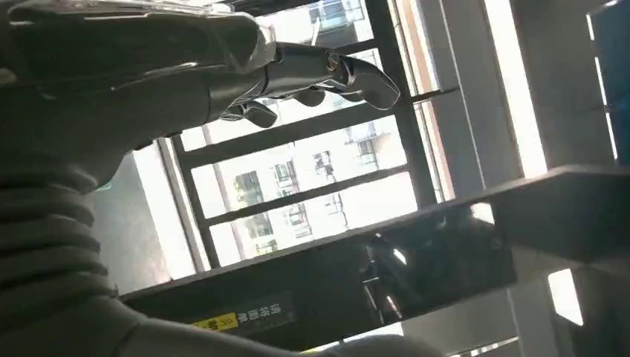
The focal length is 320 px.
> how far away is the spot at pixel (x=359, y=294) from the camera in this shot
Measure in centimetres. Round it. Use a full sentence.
From the lens, the spot at pixel (x=359, y=294) is about 46 centimetres away.
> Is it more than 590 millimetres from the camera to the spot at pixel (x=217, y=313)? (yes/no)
no
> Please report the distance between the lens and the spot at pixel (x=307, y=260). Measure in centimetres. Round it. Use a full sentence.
Relative to the camera, the spot at pixel (x=307, y=260) sits at a depth of 46 centimetres.
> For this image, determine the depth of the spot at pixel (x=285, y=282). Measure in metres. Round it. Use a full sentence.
Along the camera's viewing axis, the spot at pixel (x=285, y=282) is 0.46 metres out.
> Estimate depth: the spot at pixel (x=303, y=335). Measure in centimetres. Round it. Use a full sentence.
Along the camera's viewing axis, the spot at pixel (x=303, y=335) is 46 centimetres out.
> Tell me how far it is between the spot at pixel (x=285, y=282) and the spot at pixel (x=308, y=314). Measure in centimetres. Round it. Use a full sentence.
Between the spot at pixel (x=285, y=282) and the spot at pixel (x=308, y=314), the distance is 6 centimetres.
